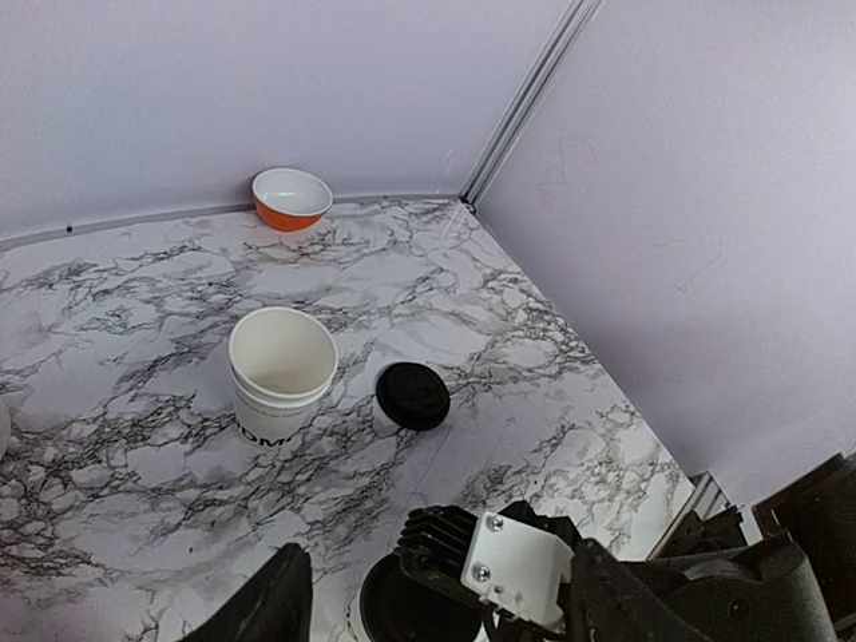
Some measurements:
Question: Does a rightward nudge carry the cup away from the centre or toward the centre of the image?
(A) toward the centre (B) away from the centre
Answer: A

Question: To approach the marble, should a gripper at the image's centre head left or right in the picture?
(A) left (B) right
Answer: A

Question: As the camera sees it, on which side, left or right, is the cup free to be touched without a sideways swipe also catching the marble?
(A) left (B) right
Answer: B

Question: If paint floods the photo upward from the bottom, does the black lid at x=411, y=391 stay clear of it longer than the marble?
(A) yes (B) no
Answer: A

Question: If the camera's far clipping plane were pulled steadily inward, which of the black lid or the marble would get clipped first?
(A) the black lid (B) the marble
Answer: A

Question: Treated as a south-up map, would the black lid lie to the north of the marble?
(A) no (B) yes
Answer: A

